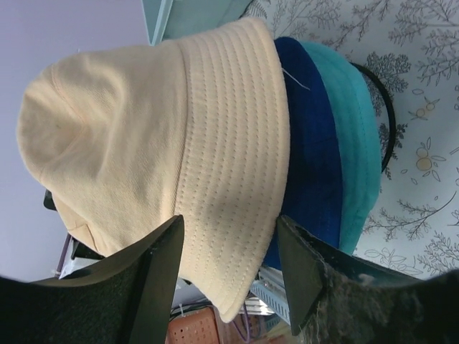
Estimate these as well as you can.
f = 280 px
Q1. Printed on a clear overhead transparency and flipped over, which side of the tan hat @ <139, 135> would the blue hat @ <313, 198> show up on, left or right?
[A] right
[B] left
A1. [B] left

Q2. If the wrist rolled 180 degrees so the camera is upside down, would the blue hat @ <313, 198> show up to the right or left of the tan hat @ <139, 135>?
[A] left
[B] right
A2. [A] left

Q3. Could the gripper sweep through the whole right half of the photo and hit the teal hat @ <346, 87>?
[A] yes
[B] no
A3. [A] yes

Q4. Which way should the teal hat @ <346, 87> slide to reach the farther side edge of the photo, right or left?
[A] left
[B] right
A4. [A] left

